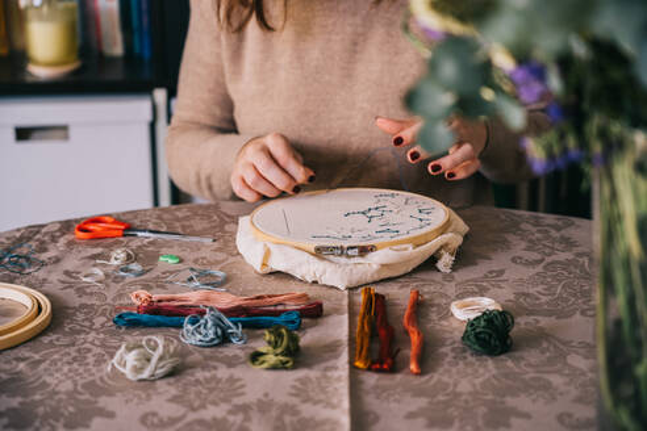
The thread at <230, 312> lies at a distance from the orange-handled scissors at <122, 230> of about 22.0 cm.
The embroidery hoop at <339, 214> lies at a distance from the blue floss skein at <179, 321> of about 22.4 cm.
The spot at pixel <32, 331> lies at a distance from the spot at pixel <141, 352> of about 10.7 cm.
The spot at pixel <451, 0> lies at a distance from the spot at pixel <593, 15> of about 8.7 cm.
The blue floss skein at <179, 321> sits 85.5 cm from the camera.
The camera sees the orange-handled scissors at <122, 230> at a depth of 104.3 cm.
